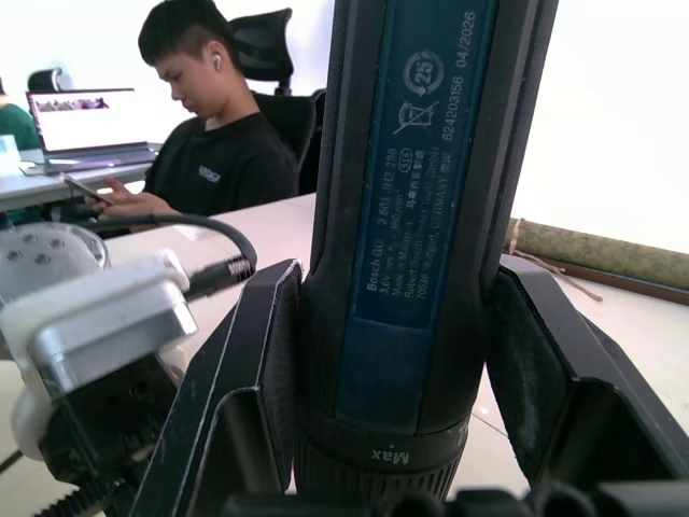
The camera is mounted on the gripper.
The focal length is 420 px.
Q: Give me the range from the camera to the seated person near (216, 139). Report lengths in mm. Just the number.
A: 958
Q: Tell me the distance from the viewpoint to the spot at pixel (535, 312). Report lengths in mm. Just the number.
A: 65
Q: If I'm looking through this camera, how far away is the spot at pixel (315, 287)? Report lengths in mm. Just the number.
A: 79
